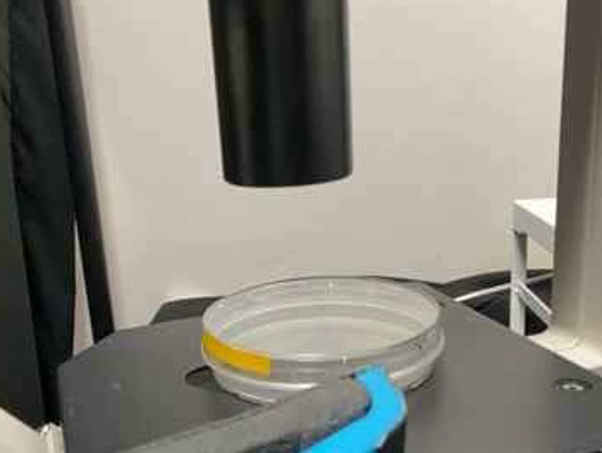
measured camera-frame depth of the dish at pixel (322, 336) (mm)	260
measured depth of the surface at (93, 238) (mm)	966
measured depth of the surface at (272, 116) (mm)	237
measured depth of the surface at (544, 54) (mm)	998
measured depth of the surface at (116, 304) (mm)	1008
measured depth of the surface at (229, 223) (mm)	1006
